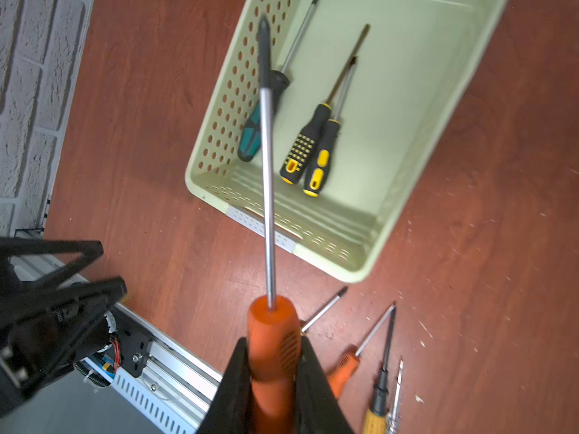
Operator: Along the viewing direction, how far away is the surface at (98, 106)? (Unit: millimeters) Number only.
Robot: 426
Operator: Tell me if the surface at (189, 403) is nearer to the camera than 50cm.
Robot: Yes.
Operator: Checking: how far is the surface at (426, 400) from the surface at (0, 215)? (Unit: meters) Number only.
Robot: 0.792
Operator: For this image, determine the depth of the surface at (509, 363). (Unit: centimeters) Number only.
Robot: 25.5
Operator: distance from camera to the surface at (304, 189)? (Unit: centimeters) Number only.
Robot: 28.9
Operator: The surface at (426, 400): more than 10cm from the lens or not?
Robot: Yes.
